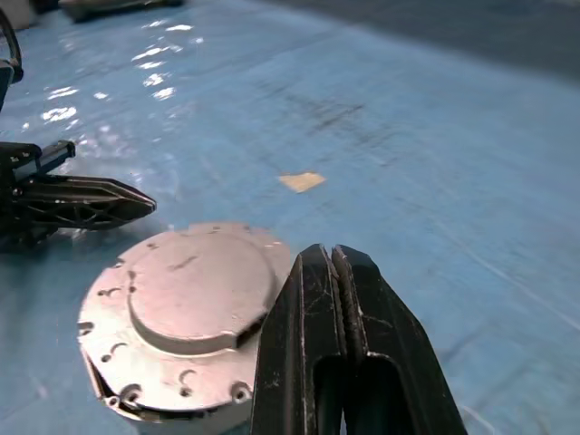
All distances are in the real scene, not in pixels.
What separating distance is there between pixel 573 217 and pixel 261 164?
8.40 inches

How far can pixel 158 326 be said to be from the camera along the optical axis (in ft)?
0.385

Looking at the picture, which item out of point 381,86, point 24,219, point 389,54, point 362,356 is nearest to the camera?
point 362,356

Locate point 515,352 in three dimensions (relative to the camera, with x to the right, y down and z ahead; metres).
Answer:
(0.106, 0.061, 0.161)

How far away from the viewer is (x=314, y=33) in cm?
51.0

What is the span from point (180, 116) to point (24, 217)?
0.196 meters

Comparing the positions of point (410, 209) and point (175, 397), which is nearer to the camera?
point (175, 397)

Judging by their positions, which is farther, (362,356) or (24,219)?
(24,219)

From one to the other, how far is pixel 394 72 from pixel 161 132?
25.7 centimetres

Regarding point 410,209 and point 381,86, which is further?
point 381,86

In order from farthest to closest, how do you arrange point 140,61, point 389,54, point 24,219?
point 140,61, point 389,54, point 24,219

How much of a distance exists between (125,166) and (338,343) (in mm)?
289

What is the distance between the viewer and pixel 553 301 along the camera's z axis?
0.177m

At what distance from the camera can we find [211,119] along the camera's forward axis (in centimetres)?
35.2

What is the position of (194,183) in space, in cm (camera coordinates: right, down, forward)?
(-7.0, -2.7, 27.5)

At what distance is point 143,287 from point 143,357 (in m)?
0.026

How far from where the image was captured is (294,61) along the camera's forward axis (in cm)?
44.1

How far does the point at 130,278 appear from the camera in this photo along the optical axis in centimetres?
13.8

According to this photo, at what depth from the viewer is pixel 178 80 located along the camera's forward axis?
0.431 m

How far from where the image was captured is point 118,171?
0.971 feet

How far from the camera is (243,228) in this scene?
5.79 inches

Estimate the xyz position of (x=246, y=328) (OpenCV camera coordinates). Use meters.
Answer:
(-0.012, 0.035, 0.111)
